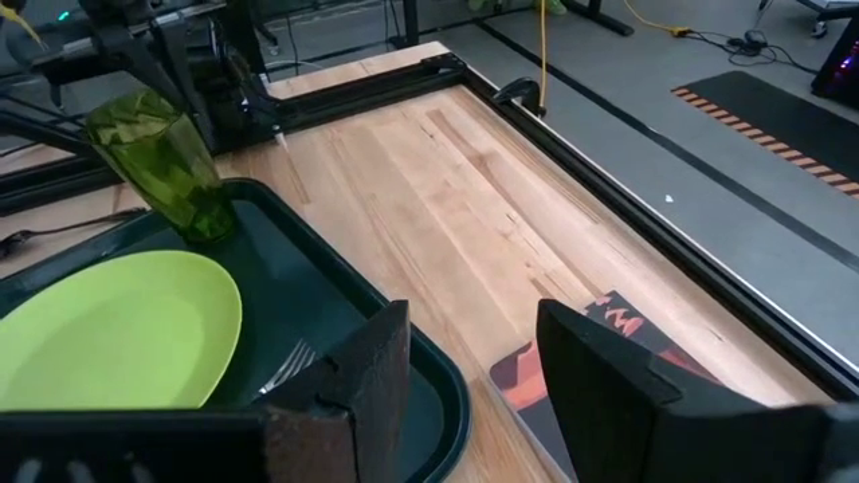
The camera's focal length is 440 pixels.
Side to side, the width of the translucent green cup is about 8.1 centimeters.
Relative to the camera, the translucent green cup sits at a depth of 38.9 centimeters.
